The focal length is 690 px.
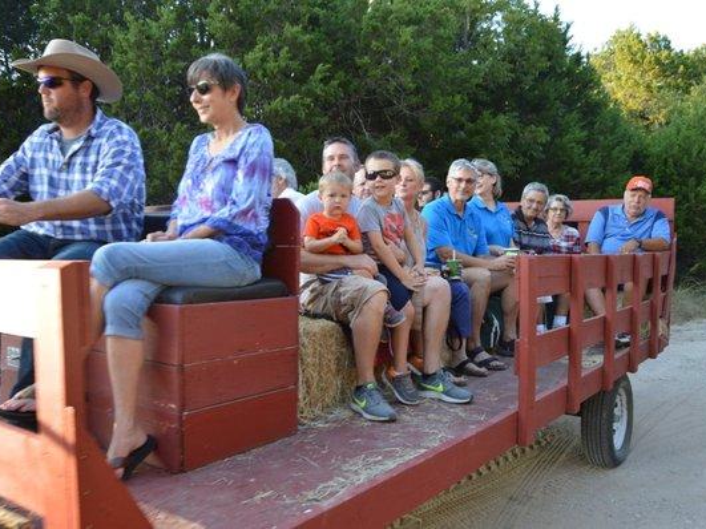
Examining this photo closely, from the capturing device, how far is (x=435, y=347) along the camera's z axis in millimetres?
3628

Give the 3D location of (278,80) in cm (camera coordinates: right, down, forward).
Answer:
(-116, -286, 1066)

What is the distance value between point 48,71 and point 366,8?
10.00 meters

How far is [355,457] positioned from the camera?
2.51m

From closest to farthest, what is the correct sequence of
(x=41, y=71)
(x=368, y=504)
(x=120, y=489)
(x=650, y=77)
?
(x=120, y=489)
(x=368, y=504)
(x=41, y=71)
(x=650, y=77)

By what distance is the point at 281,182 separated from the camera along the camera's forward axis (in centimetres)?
480

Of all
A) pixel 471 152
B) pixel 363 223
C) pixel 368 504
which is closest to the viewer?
pixel 368 504

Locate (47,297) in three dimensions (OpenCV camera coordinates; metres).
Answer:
(-0.68, 0.07, 1.50)

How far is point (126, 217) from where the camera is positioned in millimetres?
2919

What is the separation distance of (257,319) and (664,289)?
422cm

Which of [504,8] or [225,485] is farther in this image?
[504,8]

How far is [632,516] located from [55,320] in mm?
3429

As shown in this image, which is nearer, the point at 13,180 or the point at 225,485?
the point at 225,485

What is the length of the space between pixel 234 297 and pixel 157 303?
30cm

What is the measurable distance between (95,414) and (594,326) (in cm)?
268

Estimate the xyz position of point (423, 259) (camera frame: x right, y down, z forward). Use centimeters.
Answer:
(43, -3, 422)

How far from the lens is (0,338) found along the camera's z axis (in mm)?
2876

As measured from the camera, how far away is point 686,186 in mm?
14959

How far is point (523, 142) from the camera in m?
13.8

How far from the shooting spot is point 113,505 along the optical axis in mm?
1611

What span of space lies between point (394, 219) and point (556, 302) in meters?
2.09

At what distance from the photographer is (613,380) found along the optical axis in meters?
4.16

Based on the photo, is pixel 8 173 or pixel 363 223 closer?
pixel 8 173
